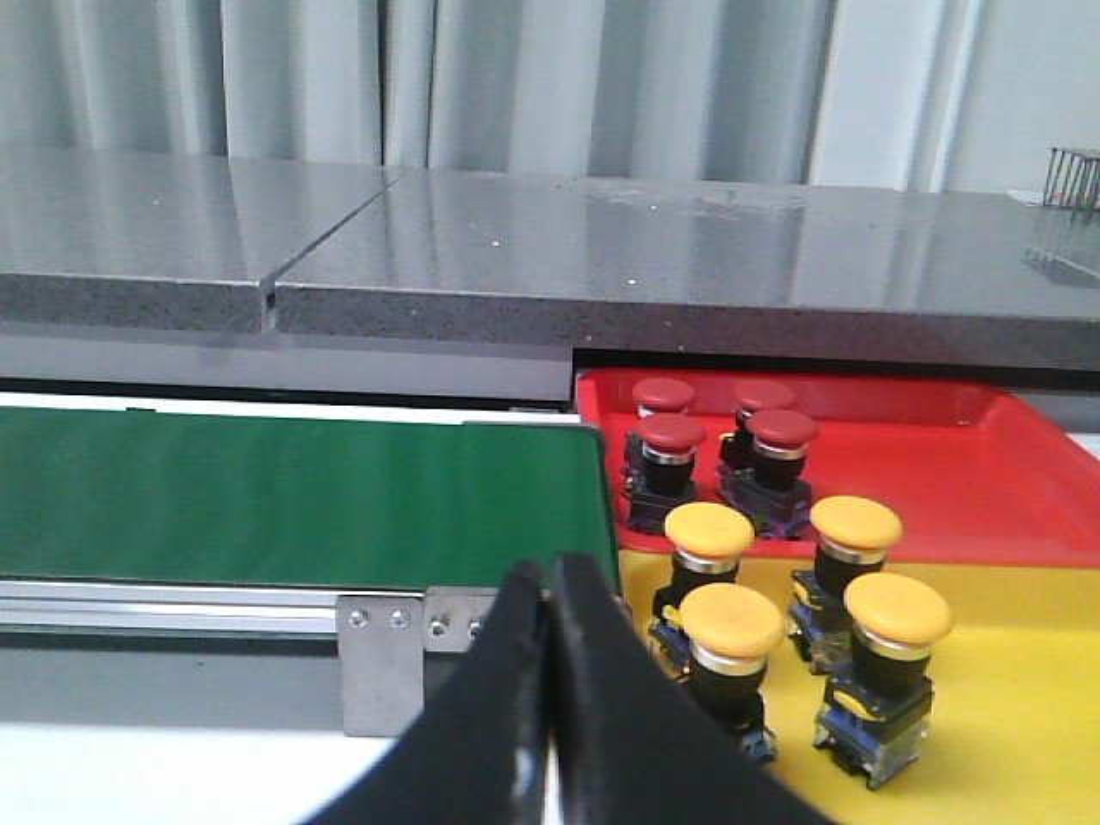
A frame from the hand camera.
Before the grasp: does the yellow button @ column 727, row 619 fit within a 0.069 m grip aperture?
Yes.
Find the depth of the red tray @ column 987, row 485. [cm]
56.4 cm.
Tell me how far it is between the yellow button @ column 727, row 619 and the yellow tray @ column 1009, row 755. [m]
0.147 m.
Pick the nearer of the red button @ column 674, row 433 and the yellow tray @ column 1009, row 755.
The yellow tray.
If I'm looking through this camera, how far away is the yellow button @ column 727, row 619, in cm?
30.8 cm.
